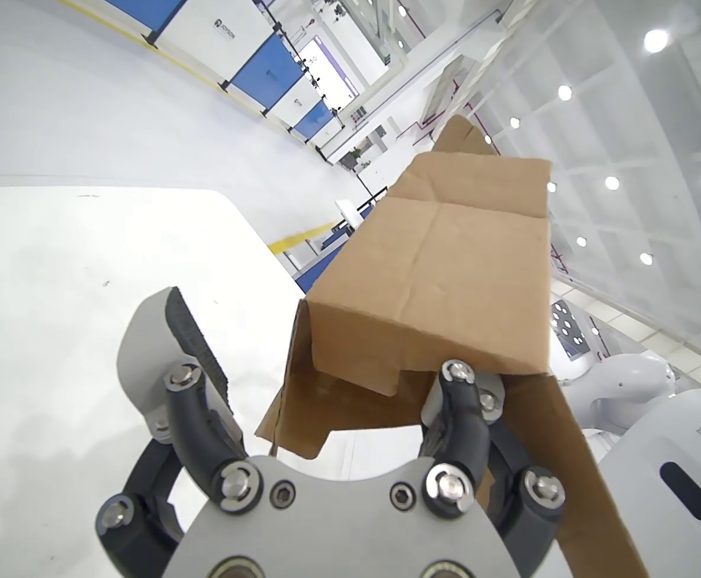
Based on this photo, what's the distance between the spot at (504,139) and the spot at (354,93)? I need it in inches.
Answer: That's roughly 132.8 inches.
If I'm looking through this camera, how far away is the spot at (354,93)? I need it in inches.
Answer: I'd estimate 230.4 inches.
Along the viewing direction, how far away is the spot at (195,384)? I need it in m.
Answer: 0.077 meters from the camera.
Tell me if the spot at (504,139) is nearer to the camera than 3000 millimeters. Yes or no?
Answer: No.
